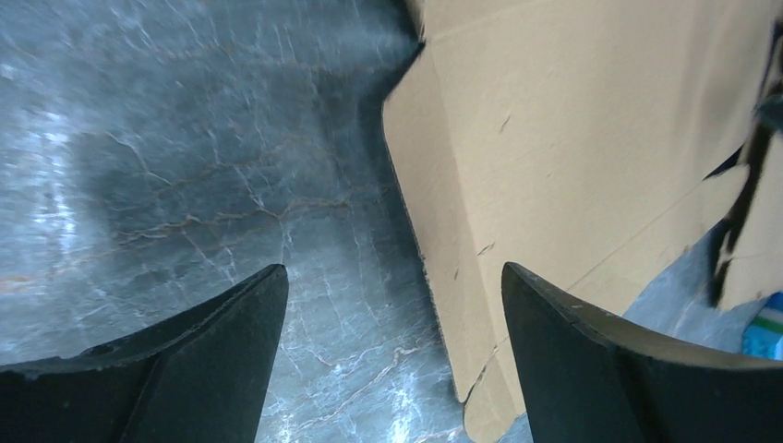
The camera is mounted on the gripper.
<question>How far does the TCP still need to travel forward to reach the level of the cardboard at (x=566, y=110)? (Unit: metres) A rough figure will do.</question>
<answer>about 0.12 m</answer>
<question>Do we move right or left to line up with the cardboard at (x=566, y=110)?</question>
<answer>right</answer>
